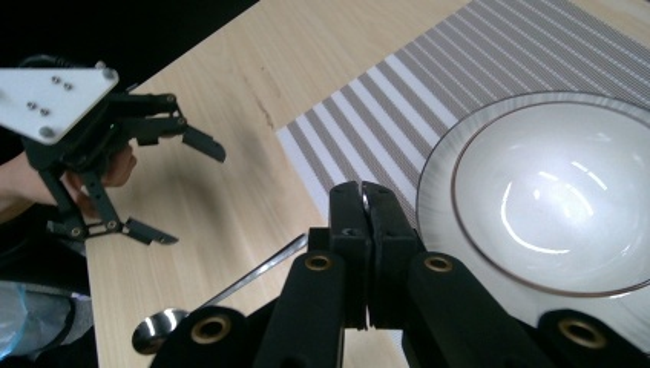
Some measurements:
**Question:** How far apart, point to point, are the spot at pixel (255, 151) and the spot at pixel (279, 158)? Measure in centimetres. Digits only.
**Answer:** 3.3

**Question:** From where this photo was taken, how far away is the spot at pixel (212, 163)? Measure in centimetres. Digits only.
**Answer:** 37.7

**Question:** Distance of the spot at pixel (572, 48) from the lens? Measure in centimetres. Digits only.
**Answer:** 29.1

